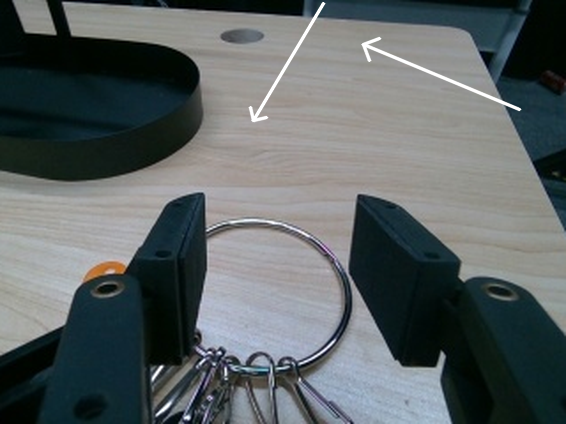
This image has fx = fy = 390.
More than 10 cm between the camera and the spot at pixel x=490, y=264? Yep.
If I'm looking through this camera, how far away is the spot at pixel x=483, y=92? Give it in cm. It's about 34.1 cm away.
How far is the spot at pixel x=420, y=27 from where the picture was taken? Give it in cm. Depth: 46.5 cm.
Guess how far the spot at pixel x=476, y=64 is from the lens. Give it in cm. It's about 38.6 cm away.
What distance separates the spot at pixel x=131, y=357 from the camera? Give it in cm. The camera is 5.2 cm from the spot at pixel x=131, y=357.
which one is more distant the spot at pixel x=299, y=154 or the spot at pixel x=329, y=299 the spot at pixel x=299, y=154
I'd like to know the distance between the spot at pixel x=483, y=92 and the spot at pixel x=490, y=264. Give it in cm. 20.3 cm or so.
